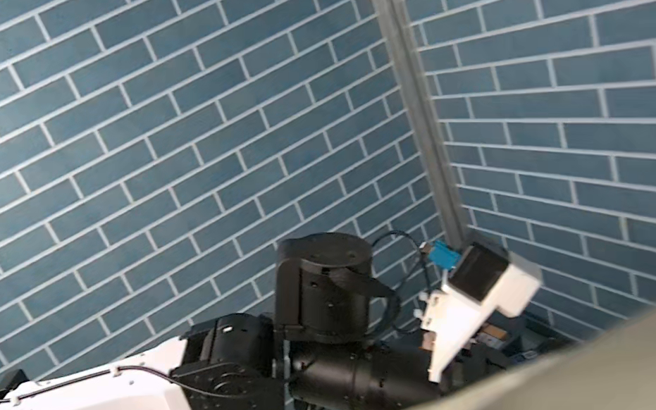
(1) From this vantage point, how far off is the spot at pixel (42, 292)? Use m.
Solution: The depth is 0.663m.
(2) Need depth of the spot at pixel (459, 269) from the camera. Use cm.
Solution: Roughly 33.0cm from the viewpoint.
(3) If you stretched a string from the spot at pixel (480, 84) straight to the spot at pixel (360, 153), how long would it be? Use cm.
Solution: Straight line: 21.2cm.
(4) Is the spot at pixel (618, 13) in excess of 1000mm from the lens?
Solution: No.
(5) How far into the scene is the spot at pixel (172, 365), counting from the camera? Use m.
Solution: It's 0.347m away.
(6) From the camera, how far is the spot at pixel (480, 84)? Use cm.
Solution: 77.9cm from the camera.
